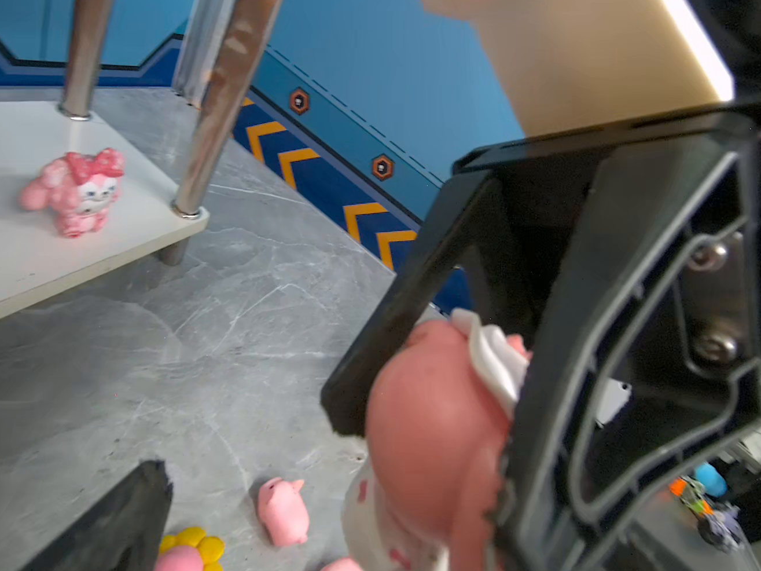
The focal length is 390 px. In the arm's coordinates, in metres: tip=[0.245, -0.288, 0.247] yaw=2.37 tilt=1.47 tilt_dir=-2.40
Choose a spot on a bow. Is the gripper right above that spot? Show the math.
Bow: pixel (84, 167)
Spot straight below the gripper: (350, 483)
Gap right in the image ≈ -0.160 m
Gap up in the image ≈ 0.216 m
Image right, in the arm's axes = (cos(yaw), sin(yaw)) = (cos(2.37), sin(2.37)) = (-0.717, 0.697)
Image up, in the arm's axes = (-sin(yaw), cos(yaw)) = (-0.697, -0.717)
Move = gap right × image right + gap up × image up = -0.160 × (-0.717, 0.697) + 0.216 × (-0.697, -0.717) = (-0.036, -0.266) m
Target = tip + move = (0.245, -0.288) + (-0.036, -0.266) = (0.209, -0.554) m
Length of the move = √((-0.036)² + (-0.266)²) = 0.268 m
Lined up (within 0.02 m)? 0.268 ≥ 0.02, so no
